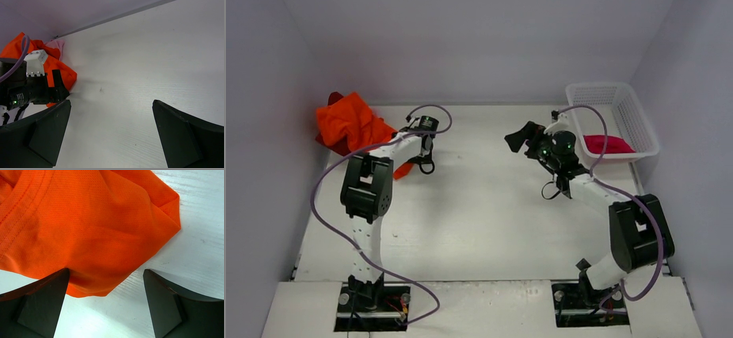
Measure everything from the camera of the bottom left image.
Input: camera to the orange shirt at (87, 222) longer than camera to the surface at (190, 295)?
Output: yes
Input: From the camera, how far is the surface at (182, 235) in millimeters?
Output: From the viewpoint of this photo, the surface at (182, 235) is 130 millimeters away.
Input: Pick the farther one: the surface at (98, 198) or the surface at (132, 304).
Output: For the surface at (98, 198) versus the surface at (132, 304), the deeper object is the surface at (132, 304).
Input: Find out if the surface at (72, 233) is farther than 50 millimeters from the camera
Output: yes
